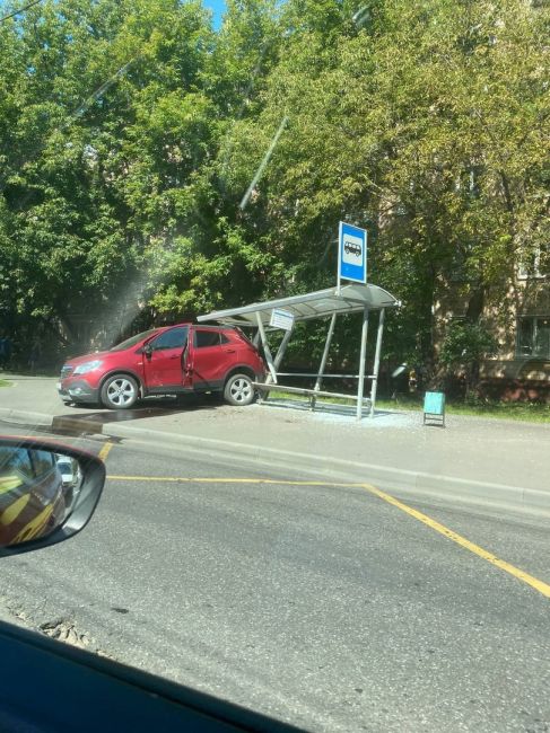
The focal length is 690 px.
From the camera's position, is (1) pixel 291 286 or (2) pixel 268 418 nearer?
(2) pixel 268 418

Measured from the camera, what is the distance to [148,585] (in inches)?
180

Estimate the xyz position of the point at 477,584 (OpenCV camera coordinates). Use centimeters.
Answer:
(142, 154, 486)

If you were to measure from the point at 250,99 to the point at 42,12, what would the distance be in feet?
27.0

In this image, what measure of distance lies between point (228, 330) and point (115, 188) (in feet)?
39.8

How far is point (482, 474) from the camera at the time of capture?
8.74m

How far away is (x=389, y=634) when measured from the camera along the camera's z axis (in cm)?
391

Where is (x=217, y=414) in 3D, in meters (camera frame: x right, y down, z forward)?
(-1.15, 0.96, 13.73)

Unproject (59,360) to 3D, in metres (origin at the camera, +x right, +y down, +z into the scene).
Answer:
(-10.10, -0.29, 32.28)

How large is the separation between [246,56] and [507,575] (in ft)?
68.3

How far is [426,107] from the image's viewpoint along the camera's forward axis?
649 inches

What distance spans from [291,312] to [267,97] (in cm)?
756

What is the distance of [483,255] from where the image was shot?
53.6ft

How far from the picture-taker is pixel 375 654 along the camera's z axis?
12.0 ft

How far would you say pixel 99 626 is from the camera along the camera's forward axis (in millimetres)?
3891

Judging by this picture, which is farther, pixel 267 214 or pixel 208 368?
pixel 267 214

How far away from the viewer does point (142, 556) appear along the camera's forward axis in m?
5.18

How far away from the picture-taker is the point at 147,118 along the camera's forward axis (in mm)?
21344

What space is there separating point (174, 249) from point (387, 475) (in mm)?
15160

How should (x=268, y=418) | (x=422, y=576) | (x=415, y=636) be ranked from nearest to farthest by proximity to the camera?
(x=415, y=636)
(x=422, y=576)
(x=268, y=418)

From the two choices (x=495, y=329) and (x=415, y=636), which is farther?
(x=495, y=329)

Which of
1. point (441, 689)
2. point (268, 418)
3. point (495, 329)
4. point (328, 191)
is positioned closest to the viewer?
point (441, 689)

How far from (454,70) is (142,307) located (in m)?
15.2
